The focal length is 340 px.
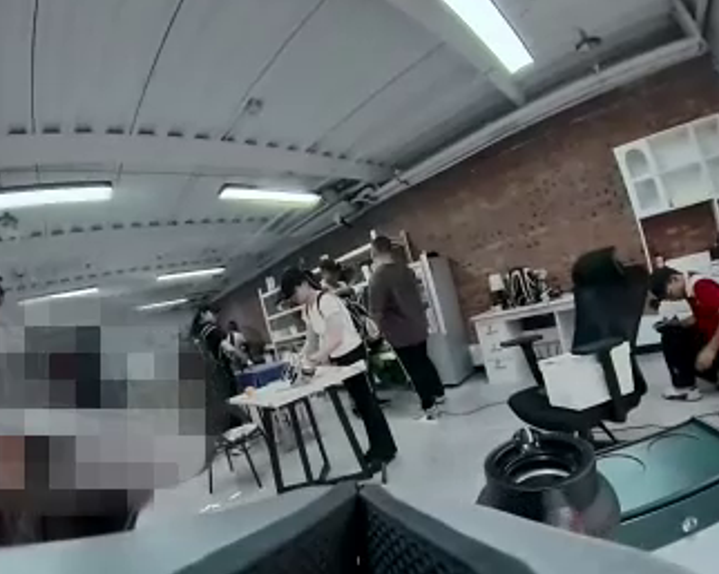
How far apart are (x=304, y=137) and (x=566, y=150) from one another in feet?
8.268

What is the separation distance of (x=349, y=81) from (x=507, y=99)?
172.6cm

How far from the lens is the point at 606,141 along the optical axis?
2656mm

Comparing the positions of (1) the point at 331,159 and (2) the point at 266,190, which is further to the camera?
(1) the point at 331,159

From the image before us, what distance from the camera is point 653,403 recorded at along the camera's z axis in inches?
66.89

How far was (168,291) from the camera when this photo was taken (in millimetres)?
5154

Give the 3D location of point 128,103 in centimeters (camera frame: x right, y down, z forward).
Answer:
(-154.8, -127.6, 190.6)

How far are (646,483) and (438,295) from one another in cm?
327.6

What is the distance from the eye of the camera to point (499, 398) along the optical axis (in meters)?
2.743

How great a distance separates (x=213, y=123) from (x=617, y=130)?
11.518ft

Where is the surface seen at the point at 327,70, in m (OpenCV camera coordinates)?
(-0.228, -1.574, 2.256)

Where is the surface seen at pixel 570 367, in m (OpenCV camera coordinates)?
(0.837, 0.304, 1.187)

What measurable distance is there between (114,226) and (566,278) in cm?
502.5

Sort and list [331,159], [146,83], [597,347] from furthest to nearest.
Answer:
[331,159] > [146,83] > [597,347]

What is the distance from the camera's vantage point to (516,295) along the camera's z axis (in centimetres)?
306.0

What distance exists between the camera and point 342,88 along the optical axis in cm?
251.0

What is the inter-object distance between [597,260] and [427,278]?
2.084 m

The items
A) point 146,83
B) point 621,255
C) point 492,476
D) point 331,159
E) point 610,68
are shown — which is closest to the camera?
point 492,476

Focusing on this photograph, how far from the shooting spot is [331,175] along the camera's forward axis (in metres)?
3.676

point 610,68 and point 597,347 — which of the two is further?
point 610,68

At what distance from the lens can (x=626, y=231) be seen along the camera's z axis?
8.703 ft

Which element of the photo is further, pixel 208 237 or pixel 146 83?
pixel 208 237

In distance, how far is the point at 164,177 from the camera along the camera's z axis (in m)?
2.964
